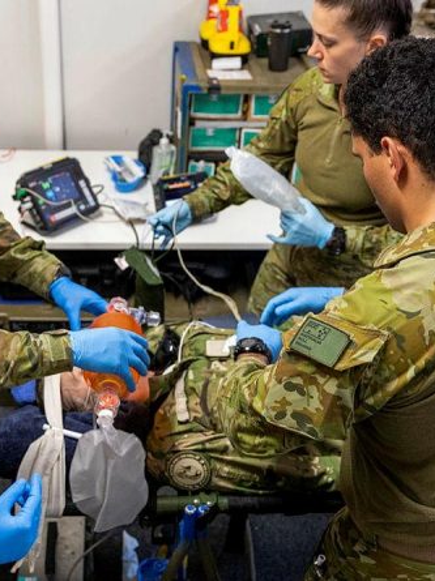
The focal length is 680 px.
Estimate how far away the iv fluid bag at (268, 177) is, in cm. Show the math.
Edge pixels: (225, 152), (303, 212)
Physical size ≈ 29.6 cm
Apparent size = √((303 - 225)² + (212 - 152)²) = 98 px
Distance = focal length · physical size / apparent size = 680 · 29.6 / 98 = 205.4 cm
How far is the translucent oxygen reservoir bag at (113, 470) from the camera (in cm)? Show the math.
Edge pixels: (102, 409), (112, 529)
Physical size ≈ 29.0 cm
Apparent size = √((112 - 102)² + (529 - 409)²) = 120 px
Distance = focal length · physical size / apparent size = 680 · 29.0 / 120 = 164.3 cm
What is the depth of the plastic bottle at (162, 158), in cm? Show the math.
Edge pixels: (164, 133), (156, 182)
Physical size ≈ 21.4 cm
Apparent size = √((164 - 156)² + (182 - 133)²) = 50 px
Distance = focal length · physical size / apparent size = 680 · 21.4 / 50 = 291.0 cm
